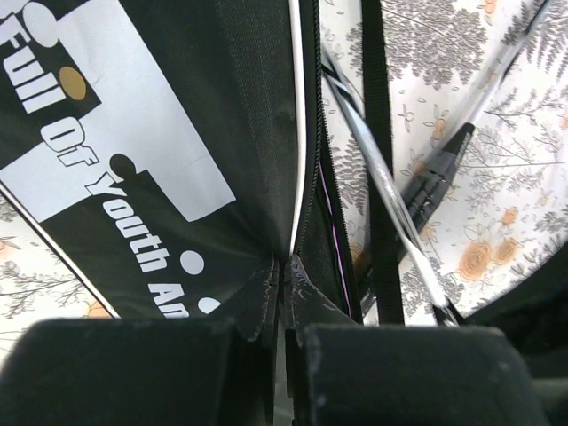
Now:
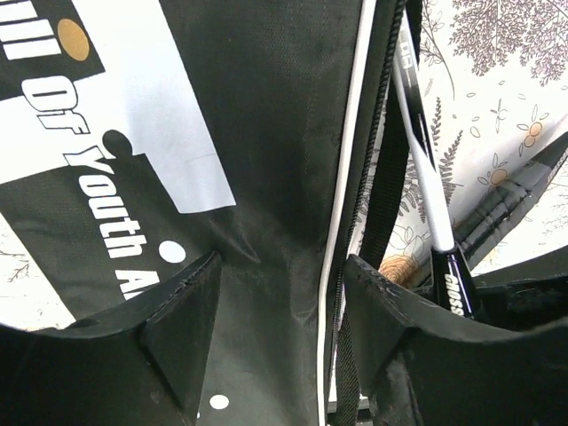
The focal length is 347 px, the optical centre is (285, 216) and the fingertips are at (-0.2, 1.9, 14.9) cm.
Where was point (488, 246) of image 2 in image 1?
[419, 227]
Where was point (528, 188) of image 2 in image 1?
[441, 174]
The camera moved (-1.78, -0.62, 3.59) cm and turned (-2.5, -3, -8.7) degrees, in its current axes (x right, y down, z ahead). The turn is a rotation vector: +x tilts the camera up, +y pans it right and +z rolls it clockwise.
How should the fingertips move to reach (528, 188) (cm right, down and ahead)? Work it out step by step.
Match in image 1: (441, 174)
Lens distortion: small
Without the rotation = (441, 174) rotated by (2.5, 3, 8.7) degrees = (470, 184)
Parallax in x = 470 - 528 = -58 px
Pixels from centre = 470 - 285 = 185 px
Depth = (focal length × move right - pixels from centre × move ahead) / parallax = (347 × (-1.78) - 185 × 3.59) / (-58) = (-617.66 - 664.15) / (-58) = -1281.81 / (-58) = 22.1 cm
Right of the camera ≈ 15.7 cm
Down from the camera ≈ -1.8 cm
Offset = (right, down, depth) - fingertips = (15.7, -1.8, 22.1) - (-0.2, 1.9, 14.9) = (15.9, -3.7, 7.2) cm
Would the fingertips close on that exact spot? no
